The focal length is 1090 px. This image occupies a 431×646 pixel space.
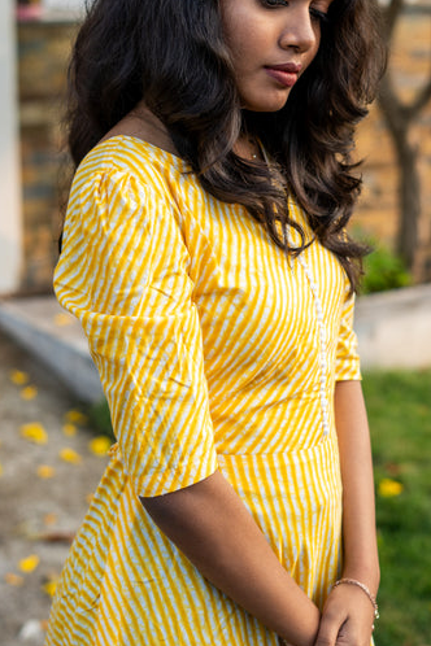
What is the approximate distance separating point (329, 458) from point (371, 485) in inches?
5.3

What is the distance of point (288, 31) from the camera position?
139cm

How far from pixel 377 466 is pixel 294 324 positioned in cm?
275

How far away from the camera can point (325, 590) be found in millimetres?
1589

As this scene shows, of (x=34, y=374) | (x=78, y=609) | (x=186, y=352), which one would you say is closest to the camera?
(x=186, y=352)

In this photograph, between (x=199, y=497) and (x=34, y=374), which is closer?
(x=199, y=497)

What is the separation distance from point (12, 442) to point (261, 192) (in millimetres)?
3189

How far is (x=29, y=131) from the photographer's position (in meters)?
5.60

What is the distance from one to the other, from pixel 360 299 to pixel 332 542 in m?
3.78

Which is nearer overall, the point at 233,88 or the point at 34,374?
the point at 233,88

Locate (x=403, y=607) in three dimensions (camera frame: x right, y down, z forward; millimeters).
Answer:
(551, 836, 3199)

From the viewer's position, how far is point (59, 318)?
527 cm

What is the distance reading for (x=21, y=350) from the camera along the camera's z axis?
5.33 meters

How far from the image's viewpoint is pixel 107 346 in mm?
1289

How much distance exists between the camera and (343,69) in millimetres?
1593

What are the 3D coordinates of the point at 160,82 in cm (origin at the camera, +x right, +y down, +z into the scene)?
(-7, -30, 138)

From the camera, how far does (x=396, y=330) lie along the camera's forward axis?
17.0 feet

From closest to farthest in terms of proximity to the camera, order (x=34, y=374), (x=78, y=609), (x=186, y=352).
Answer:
1. (x=186, y=352)
2. (x=78, y=609)
3. (x=34, y=374)

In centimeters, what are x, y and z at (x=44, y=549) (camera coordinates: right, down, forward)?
(-56, 75, 364)

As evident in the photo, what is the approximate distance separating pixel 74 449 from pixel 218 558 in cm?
307

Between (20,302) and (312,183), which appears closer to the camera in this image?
(312,183)

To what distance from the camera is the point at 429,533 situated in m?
3.63

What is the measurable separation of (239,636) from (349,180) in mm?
690
